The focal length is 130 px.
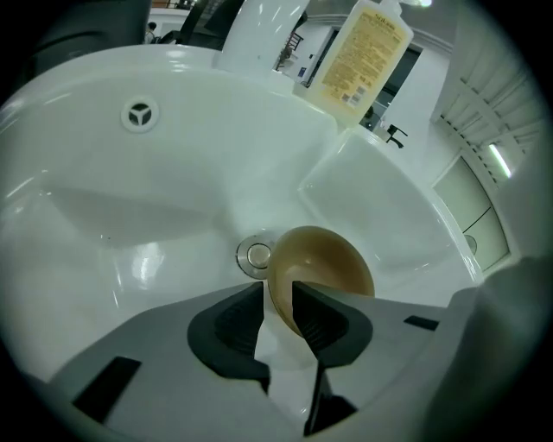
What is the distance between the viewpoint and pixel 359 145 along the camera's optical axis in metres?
0.18

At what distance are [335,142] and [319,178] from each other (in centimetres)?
7.1

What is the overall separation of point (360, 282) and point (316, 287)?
80mm

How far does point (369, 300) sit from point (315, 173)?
0.730ft

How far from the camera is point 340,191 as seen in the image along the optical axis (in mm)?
228

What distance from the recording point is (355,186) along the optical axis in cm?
21.1

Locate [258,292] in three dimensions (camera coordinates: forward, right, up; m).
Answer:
(0.085, -0.012, -0.050)

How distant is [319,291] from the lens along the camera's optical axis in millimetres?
78

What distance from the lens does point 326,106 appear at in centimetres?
14.4

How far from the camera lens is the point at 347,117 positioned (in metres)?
0.15

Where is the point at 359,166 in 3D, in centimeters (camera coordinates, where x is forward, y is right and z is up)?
(19.6, 14.4, 9.5)

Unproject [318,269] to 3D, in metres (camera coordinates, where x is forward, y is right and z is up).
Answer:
(0.134, 0.046, -0.053)

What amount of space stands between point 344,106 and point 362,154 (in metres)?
0.09

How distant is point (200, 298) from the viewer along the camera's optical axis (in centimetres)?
6.2

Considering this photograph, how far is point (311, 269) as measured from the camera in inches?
5.25

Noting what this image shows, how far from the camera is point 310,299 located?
74 mm
